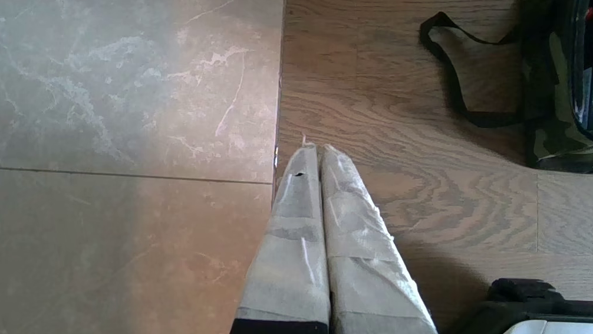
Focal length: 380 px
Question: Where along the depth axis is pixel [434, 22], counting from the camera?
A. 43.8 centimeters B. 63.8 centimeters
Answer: B

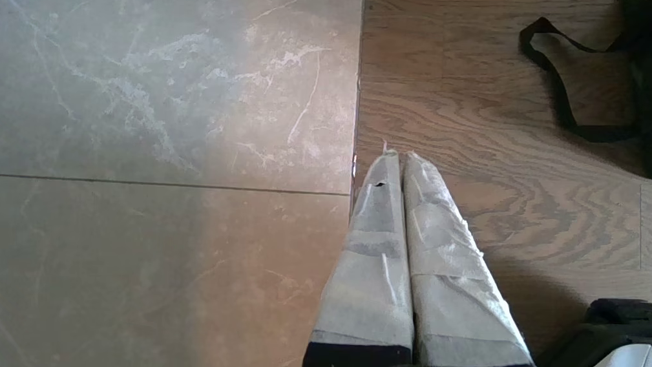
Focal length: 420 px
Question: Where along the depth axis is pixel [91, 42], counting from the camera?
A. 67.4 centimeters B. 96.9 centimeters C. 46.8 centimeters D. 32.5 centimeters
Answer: A

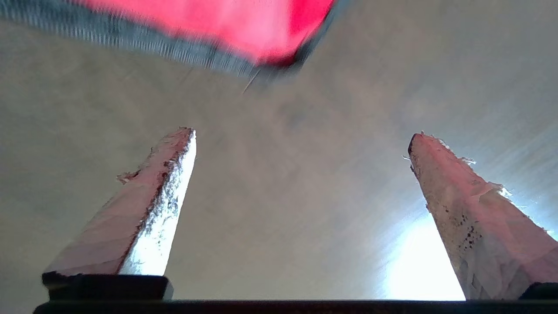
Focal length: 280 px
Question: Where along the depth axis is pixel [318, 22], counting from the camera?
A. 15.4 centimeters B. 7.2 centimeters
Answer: A

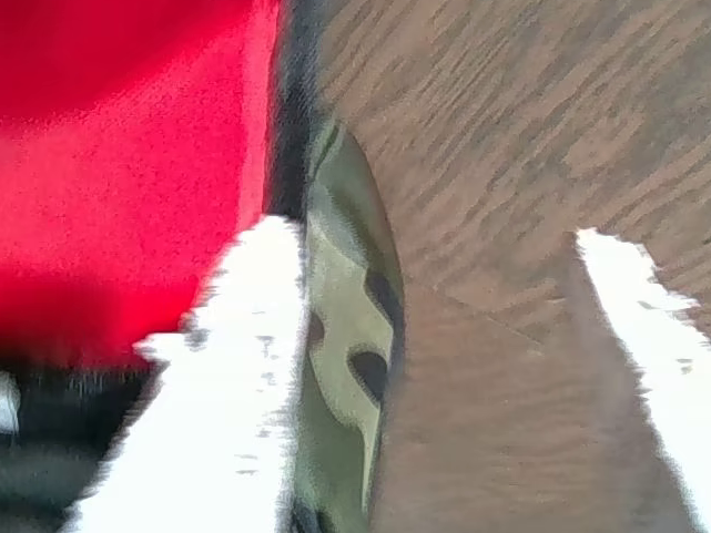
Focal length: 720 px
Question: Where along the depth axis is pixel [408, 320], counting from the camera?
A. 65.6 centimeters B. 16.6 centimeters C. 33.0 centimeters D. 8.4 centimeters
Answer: C

